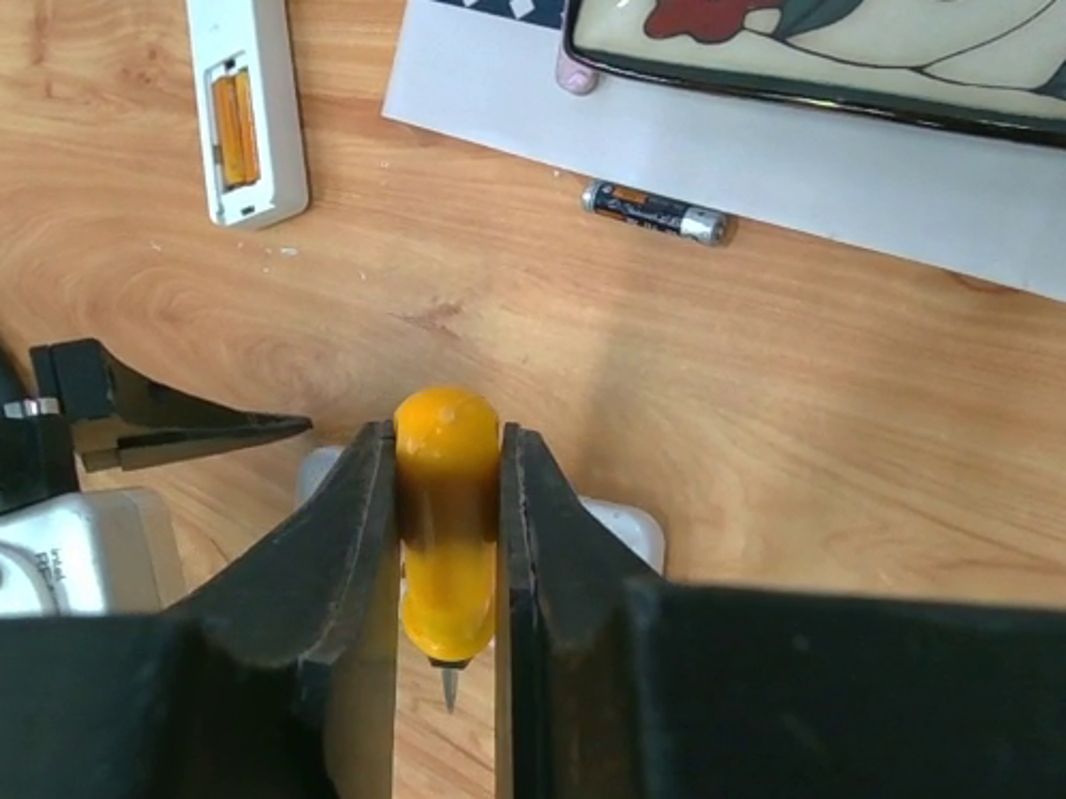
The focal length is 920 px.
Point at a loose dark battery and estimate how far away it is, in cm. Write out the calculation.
Location: (656, 215)
Endpoints: (585, 194), (724, 231)
Span in the image = √((724 - 585)² + (231 - 194)²) = 144 px
Physical span ≈ 4.3 cm
Depth = focal length · physical span / span in the image = 920 · 4.3 / 144 = 27.5 cm
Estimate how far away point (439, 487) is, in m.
0.13
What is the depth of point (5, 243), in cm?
46.4
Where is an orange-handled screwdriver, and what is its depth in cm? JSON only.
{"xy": [446, 525], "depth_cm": 13.4}
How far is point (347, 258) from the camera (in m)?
0.34
